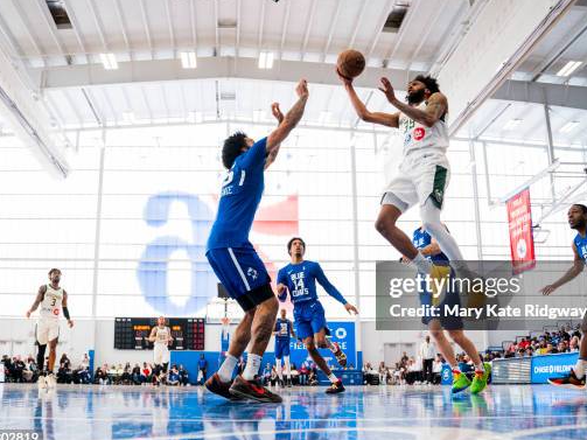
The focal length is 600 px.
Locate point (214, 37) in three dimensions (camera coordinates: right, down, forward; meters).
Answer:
(-2.81, -6.46, 21.18)

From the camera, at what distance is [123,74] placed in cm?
2182

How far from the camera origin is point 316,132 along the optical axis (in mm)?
32444

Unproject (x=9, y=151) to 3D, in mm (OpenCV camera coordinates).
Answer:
(-14985, -3644, 31933)

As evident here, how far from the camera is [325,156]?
107ft

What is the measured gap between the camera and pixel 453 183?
105ft

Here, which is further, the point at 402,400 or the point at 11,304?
the point at 11,304

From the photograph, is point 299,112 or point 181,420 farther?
point 299,112

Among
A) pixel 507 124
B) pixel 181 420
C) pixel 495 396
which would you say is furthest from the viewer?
pixel 507 124

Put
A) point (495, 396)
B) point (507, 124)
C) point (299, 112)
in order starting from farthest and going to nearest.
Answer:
point (507, 124) > point (495, 396) > point (299, 112)

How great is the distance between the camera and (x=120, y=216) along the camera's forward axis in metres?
31.7

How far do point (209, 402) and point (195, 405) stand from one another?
1.50 feet

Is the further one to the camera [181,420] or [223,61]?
[223,61]

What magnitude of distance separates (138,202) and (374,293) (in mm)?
13374

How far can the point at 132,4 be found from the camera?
1840 cm

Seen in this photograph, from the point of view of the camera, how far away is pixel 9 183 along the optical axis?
31945 mm

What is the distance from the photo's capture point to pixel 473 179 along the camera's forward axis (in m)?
32.3

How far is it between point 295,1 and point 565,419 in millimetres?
17049

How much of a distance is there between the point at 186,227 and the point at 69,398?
25571 millimetres

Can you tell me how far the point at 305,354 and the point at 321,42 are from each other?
1345 cm

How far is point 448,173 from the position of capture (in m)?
5.10

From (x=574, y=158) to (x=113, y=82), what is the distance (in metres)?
22.5

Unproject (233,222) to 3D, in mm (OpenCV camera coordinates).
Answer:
(-472, 18, 4751)
